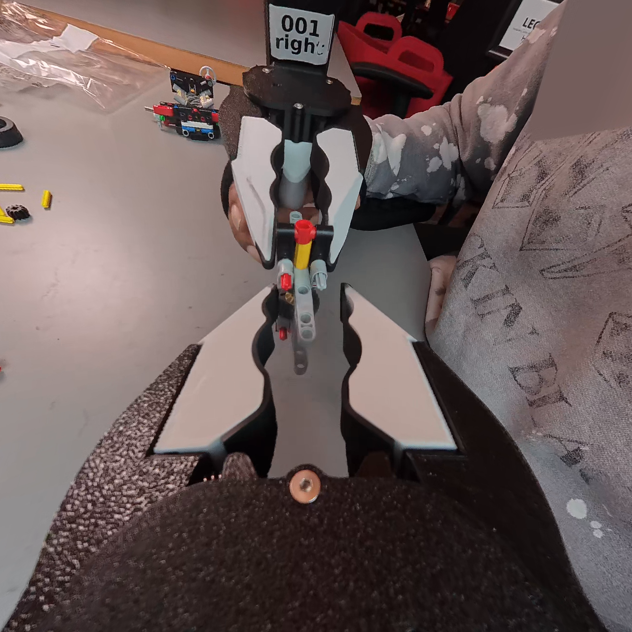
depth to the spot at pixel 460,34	34.6 in
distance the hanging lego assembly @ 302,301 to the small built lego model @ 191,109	15.2 in
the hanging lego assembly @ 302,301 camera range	4.6 in
